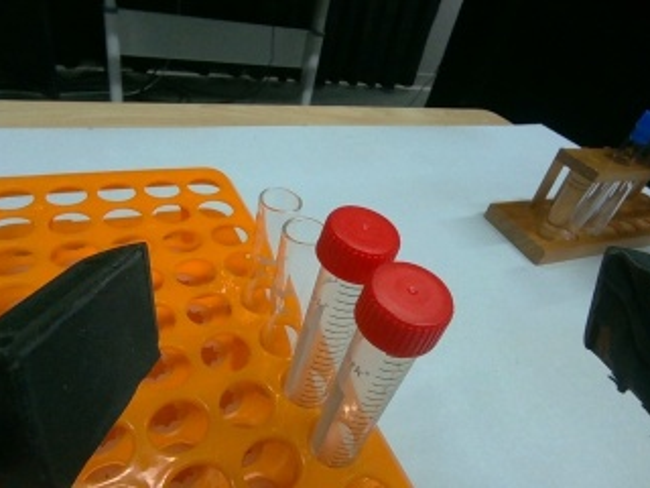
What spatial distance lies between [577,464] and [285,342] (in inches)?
6.40

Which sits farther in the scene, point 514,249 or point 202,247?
point 514,249

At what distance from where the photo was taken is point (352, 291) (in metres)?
0.116

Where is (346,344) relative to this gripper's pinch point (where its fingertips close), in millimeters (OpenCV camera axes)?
(-5, 24, 20)

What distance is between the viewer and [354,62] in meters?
2.421

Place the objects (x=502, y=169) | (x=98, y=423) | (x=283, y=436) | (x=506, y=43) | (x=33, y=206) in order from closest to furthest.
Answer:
(x=98, y=423) < (x=283, y=436) < (x=33, y=206) < (x=502, y=169) < (x=506, y=43)

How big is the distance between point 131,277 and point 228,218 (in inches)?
6.05

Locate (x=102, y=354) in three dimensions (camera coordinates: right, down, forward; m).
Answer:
(-0.035, 0.017, 0.069)

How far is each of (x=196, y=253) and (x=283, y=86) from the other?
2217 millimetres

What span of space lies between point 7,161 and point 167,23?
57.55 inches

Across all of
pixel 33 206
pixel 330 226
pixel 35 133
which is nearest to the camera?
pixel 330 226

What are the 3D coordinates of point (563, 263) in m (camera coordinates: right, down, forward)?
(0.197, 0.016, 0.360)

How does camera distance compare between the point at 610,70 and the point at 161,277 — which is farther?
the point at 610,70

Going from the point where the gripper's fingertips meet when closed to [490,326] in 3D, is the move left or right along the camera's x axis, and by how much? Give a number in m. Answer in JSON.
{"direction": "right", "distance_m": 0.094}

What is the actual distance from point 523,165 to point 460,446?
1.295 feet

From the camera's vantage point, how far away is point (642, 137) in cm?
31.4

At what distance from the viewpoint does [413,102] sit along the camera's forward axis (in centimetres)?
254.9

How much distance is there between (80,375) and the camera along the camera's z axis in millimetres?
64

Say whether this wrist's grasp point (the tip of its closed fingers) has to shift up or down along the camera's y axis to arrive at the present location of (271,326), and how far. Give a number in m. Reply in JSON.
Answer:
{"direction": "down", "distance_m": 0.025}

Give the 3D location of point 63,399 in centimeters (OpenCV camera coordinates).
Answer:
(-3.6, 2.1, 6.1)

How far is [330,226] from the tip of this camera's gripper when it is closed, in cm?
1.5

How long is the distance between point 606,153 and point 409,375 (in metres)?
0.238

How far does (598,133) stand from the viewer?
3.491ft

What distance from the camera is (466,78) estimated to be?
1451 mm

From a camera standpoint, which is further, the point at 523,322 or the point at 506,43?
the point at 506,43

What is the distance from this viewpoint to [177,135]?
1.262 ft

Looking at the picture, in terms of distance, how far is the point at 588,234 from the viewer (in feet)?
1.233
